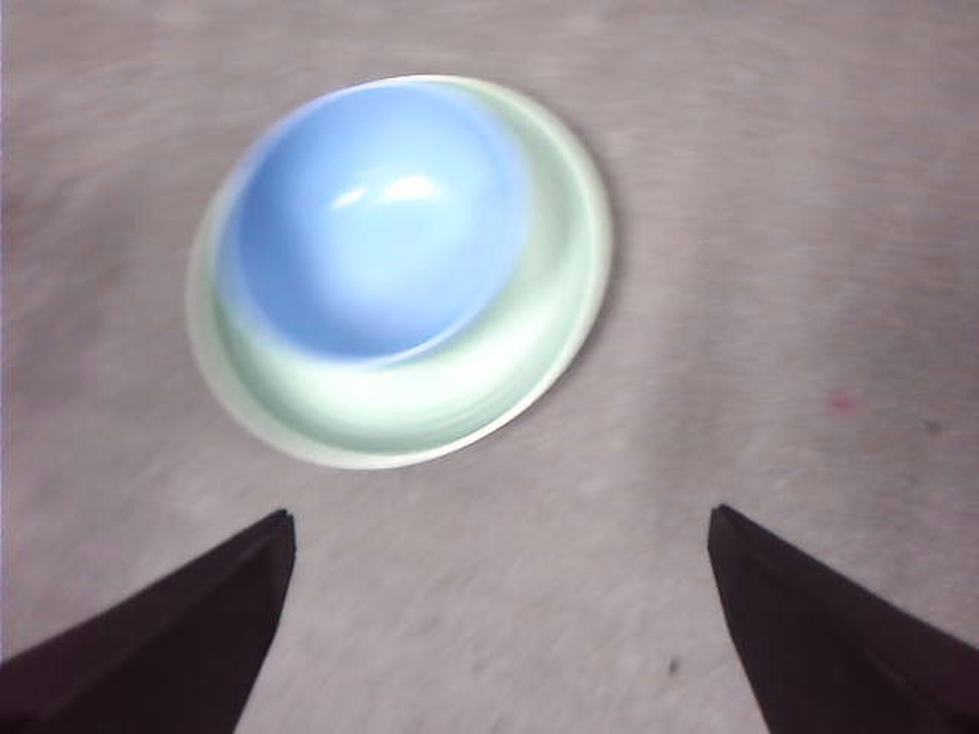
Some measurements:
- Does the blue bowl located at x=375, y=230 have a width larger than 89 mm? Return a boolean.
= True
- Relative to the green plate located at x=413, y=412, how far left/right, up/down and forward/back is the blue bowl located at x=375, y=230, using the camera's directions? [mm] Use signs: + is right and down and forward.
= [-25, -94, +36]
